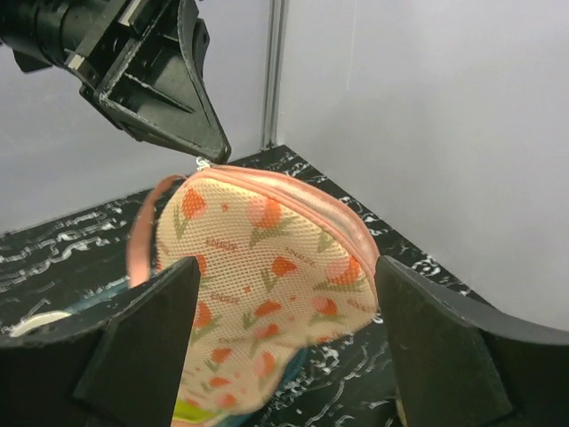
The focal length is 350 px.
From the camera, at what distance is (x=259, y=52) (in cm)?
82.5

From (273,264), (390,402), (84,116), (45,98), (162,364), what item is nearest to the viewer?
(162,364)

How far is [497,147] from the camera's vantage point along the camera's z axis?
0.538 meters

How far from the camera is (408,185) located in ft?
2.297

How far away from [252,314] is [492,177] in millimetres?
481

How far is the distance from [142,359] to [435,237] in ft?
2.265

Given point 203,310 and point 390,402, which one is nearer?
point 203,310

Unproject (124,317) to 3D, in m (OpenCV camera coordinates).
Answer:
(-0.039, 0.024, 0.082)

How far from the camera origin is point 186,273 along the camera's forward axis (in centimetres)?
12.9

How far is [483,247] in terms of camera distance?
622 mm

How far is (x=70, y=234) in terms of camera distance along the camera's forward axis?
2.172ft

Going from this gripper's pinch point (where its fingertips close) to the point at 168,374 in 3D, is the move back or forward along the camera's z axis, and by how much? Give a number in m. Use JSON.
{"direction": "back", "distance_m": 0.037}

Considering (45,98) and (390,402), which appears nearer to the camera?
(390,402)

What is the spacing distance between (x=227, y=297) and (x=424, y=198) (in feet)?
1.741

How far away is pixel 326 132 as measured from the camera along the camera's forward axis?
83.1 cm

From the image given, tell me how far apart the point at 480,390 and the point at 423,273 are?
0.667m

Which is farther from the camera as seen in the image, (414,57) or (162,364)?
(414,57)

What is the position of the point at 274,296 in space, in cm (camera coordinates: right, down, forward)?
(-1.0, 6.0, 26.5)

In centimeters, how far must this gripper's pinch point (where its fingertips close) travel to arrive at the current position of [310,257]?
7.8

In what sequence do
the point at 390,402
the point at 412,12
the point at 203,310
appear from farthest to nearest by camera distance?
the point at 412,12 → the point at 390,402 → the point at 203,310

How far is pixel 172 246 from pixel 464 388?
219mm

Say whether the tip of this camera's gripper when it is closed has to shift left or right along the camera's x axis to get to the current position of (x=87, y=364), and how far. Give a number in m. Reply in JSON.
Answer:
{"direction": "left", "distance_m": 0.037}

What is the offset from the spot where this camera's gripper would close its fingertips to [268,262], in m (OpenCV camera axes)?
(-0.011, 0.012, 0.093)

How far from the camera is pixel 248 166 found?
88.7 cm

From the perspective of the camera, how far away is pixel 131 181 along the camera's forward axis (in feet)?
2.606

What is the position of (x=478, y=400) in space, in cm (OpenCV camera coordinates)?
(3.8, 3.6, 6.8)

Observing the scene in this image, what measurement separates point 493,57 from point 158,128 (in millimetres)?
498
